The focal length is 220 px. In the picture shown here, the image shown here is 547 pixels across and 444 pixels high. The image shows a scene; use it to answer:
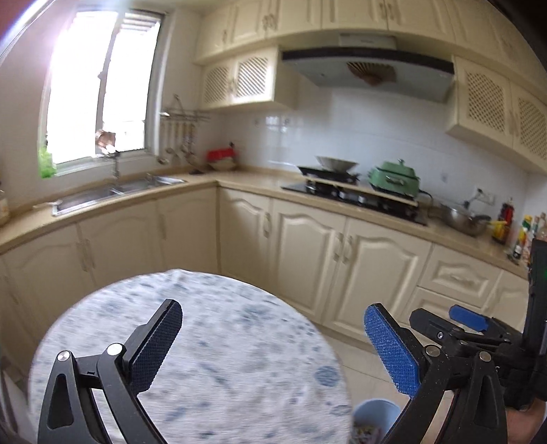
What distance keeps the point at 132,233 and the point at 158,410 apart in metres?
0.958

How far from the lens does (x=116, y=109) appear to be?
1.169 metres

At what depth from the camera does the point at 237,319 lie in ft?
1.201

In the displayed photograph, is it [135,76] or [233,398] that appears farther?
[135,76]

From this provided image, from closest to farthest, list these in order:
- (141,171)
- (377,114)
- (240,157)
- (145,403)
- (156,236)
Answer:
(145,403) < (156,236) < (377,114) < (141,171) < (240,157)

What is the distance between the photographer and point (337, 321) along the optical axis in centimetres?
112.5

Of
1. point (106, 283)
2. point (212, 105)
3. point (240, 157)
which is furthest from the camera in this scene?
point (240, 157)

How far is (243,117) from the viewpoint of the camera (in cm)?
182.2

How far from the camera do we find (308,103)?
1.484 metres

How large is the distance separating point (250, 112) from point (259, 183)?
0.894 metres

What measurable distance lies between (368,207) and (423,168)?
635 mm

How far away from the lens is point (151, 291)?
0.404 metres

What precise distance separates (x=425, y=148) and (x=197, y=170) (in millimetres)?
1699

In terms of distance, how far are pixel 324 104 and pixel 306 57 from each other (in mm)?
520

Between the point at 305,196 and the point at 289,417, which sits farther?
the point at 305,196

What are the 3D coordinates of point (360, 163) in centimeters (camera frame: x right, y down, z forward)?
(59.7, -41.2, 139.8)

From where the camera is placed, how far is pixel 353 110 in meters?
1.325

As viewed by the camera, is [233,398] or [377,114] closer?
[233,398]

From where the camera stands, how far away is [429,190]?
1.167 meters

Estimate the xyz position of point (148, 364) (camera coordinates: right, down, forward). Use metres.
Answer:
(-0.052, 0.057, 0.065)

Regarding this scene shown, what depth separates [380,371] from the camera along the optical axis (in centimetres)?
88.5

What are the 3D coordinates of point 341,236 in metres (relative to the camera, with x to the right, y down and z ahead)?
(0.320, 0.065, 1.006)

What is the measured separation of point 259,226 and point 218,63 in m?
1.437
